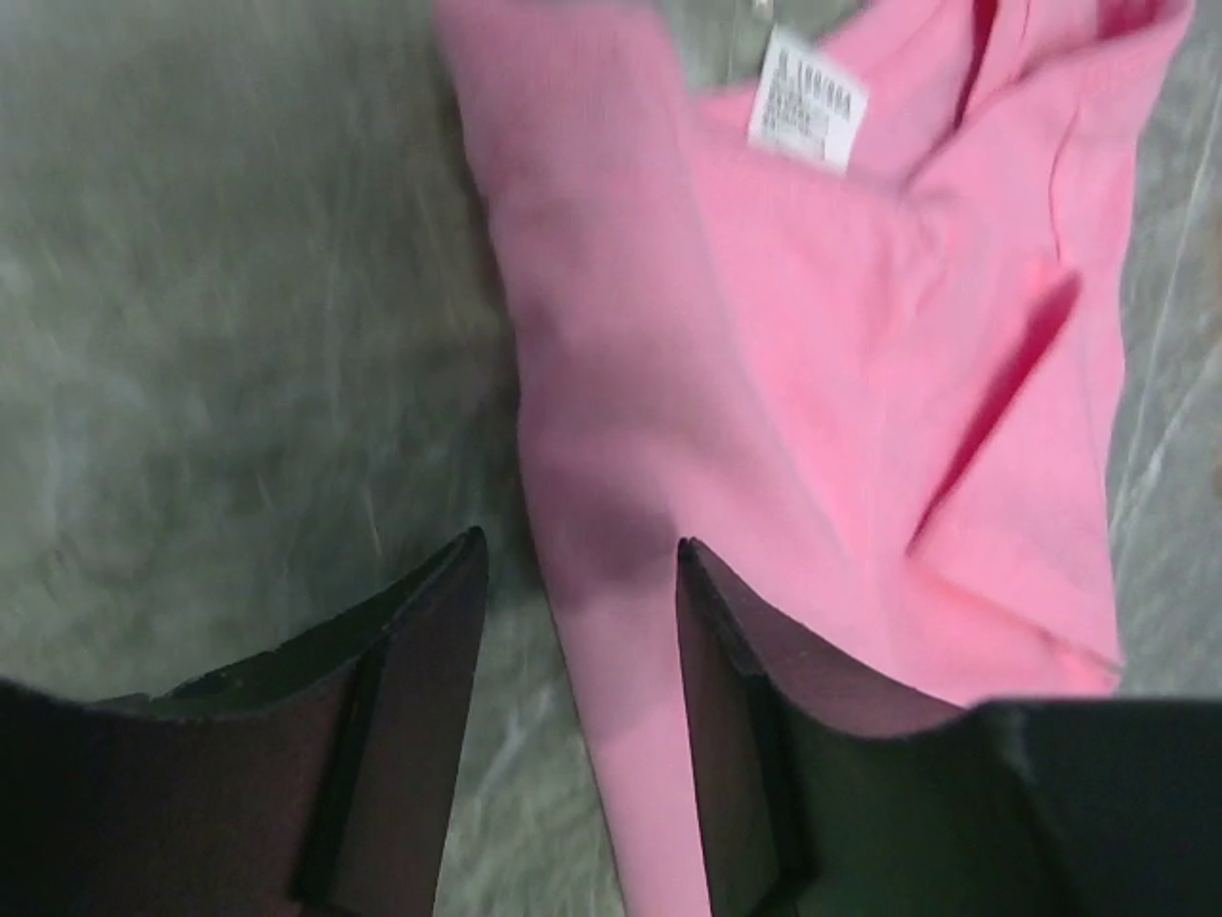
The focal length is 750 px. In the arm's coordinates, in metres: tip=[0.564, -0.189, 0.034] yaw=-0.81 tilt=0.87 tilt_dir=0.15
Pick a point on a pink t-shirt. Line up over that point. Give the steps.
Pink t-shirt: at (846, 381)
Where the gripper would land: (568, 546)
Offset right in the image ≈ 0.080 m
Offset up in the image ≈ 0.030 m
Image right, in the arm's axes = (cos(yaw), sin(yaw)) = (cos(-0.81), sin(-0.81)) = (0.689, -0.724)
Image up, in the arm's axes = (-sin(yaw), cos(yaw)) = (0.724, 0.689)
Move = offset right * image right + offset up * image up = 0.080 * (0.689, -0.724) + 0.030 * (0.724, 0.689) = (0.077, -0.037) m
Target = tip + move = (0.564, -0.189) + (0.077, -0.037) = (0.641, -0.226) m
Distance to move = sqrt(0.077^2 + (-0.037)^2) = 0.085 m
Already lined up (within 0.02 m)? 0.085 >= 0.02, so no
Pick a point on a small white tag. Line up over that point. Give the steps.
Small white tag: at (808, 113)
Where the gripper would land: (568, 546)
Offset right in the image ≈ 0.064 m
Offset up in the image ≈ 0.092 m
Image right, in the arm's axes = (cos(yaw), sin(yaw)) = (cos(-0.81), sin(-0.81)) = (0.689, -0.724)
Image up, in the arm's axes = (-sin(yaw), cos(yaw)) = (0.724, 0.689)
Move = offset right * image right + offset up * image up = 0.064 * (0.689, -0.724) + 0.092 * (0.724, 0.689) = (0.111, 0.017) m
Target = tip + move = (0.564, -0.189) + (0.111, 0.017) = (0.675, -0.172) m
Distance to move = sqrt(0.111^2 + 0.017^2) = 0.112 m
Already lined up (within 0.02 m)? 0.112 >= 0.02, so no
